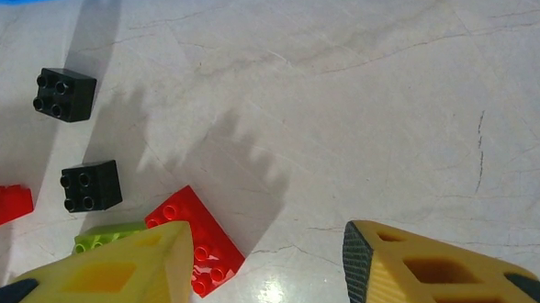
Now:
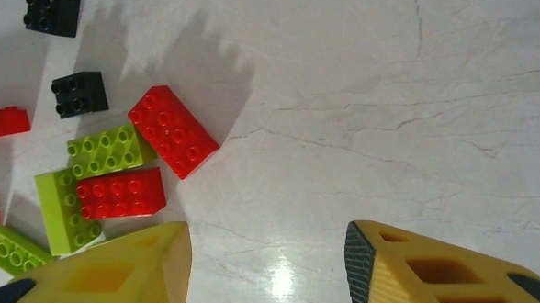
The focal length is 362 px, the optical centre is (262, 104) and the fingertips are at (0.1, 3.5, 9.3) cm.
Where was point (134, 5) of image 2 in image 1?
[157, 94]
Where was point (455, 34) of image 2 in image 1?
[521, 174]
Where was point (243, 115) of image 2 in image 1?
[273, 228]
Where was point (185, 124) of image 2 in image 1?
[209, 237]
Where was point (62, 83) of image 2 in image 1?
[73, 174]
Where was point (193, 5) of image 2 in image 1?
[223, 103]
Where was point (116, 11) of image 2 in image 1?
[136, 97]
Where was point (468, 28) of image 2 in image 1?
[538, 169]
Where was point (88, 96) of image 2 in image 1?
[101, 194]
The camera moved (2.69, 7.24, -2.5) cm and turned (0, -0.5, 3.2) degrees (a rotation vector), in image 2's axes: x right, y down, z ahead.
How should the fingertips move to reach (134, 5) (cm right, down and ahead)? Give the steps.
Match in image 1: (157, 94)
Lens distortion: small
Corrected for the turn = (157, 94) rotated by (0, 0.5, -3.2) degrees = (160, 100)
Shift in y = 100 - 5 = 95 px
Pixels from centre = 100 - 104 = -4 px
Depth = (focal length * move down - pixels from centre * move ahead) / shift = (362 * 7.24 - (-4) * (-2.5)) / 95 = (2620.88 - 10) / 95 = 2610.88 / 95 = 27.5 cm
Right of the camera = (x - centre x) * depth / focal length = (134 - 262) * 27.5 / 362 = -9.7 cm
Down from the camera = (y - centre y) * depth / focal length = (5 - 104) * 27.5 / 362 = -7.5 cm
Offset = (right, down, depth) - fingertips = (-9.7, -7.5, 27.5) - (0.1, 3.5, 9.3) = (-9.8, -11.0, 18.2) cm
Between the fingers? no
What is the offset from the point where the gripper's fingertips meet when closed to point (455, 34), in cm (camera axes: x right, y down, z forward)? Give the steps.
Match in image 1: (521, 174)
Lens distortion: small
Corrected for the turn = (521, 174) rotated by (0, 0.5, -3.2) degrees = (529, 160)
Shift in y = 160 - 34 = 126 px
Pixels from centre = 160 - 104 = 56 px
Depth = (focal length * move down - pixels from centre * move ahead) / shift = (362 * 7.24 - 56 * (-2.5)) / 126 = (2620.88 - (-140)) / 126 = 2760.88 / 126 = 21.9 cm
Right of the camera = (x - centre x) * depth / focal length = (455 - 262) * 21.9 / 362 = 11.7 cm
Down from the camera = (y - centre y) * depth / focal length = (34 - 104) * 21.9 / 362 = -4.2 cm
Offset = (right, down, depth) - fingertips = (11.7, -4.2, 21.9) - (0.1, 3.5, 9.3) = (11.6, -7.7, 12.6) cm
Between the fingers? no
